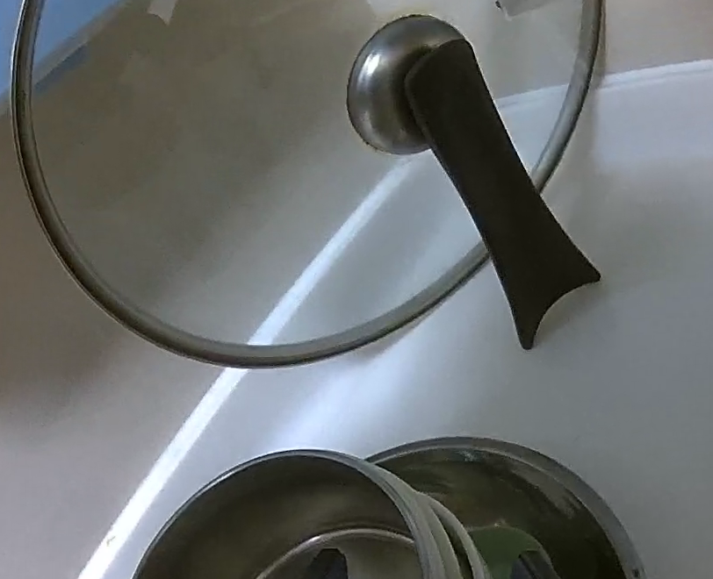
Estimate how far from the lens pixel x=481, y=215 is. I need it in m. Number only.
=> 0.301
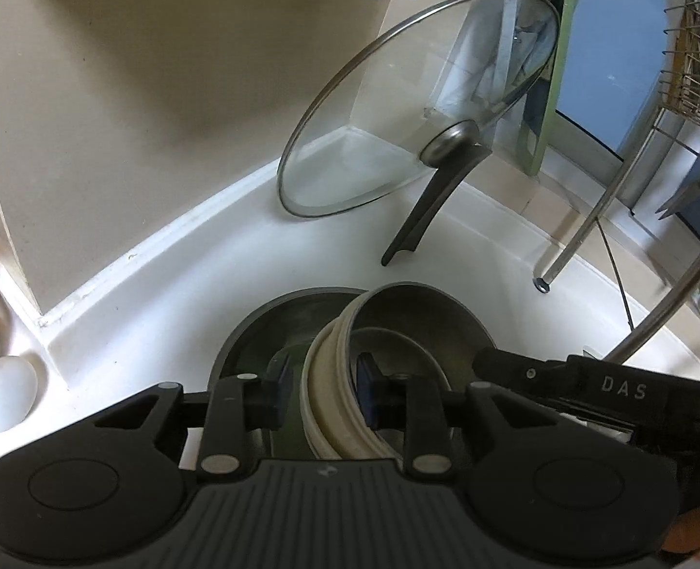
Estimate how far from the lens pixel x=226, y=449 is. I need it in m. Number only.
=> 0.066
